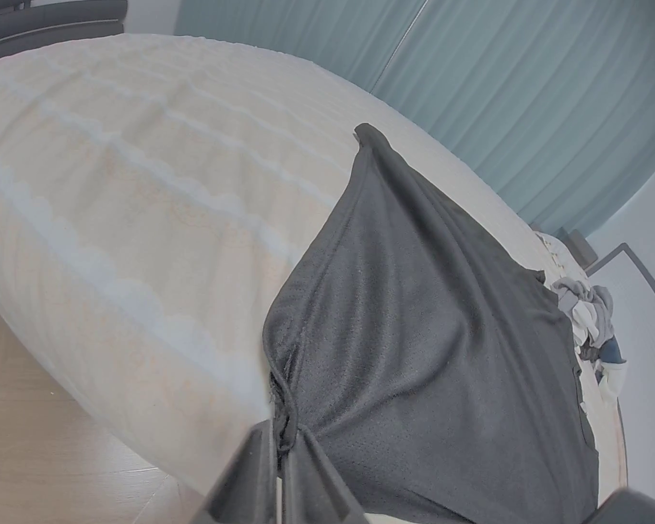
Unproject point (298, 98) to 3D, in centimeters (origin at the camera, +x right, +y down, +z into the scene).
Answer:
(-4.0, -28.3, 39.7)

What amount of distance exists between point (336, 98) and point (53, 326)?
2.191ft

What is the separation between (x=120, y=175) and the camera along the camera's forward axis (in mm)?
118

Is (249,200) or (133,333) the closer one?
(133,333)

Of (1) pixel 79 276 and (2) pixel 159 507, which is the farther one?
(2) pixel 159 507

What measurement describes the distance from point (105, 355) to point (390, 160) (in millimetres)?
316

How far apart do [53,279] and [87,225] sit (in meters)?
0.032

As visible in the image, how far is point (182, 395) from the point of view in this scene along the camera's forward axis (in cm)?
7.9

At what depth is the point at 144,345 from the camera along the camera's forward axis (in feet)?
0.261

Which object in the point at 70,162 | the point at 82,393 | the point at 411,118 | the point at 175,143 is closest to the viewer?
the point at 82,393

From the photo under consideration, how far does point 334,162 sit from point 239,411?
0.833ft

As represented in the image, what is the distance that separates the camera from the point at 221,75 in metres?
0.330

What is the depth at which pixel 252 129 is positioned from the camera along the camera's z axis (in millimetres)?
233

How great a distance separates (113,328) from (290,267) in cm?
9.4

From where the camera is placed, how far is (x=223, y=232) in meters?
0.131

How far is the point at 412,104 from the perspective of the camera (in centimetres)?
140.3

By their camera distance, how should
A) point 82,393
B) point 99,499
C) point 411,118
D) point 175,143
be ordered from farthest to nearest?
point 411,118
point 99,499
point 175,143
point 82,393

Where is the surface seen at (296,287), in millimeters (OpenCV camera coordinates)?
(-16, 13, 130)

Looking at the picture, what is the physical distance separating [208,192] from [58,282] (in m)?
0.100

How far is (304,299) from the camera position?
127 millimetres

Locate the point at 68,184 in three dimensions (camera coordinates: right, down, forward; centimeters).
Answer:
(-14.3, -5.2, 9.4)

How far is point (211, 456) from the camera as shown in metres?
0.076

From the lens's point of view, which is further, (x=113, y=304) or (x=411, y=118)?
(x=411, y=118)
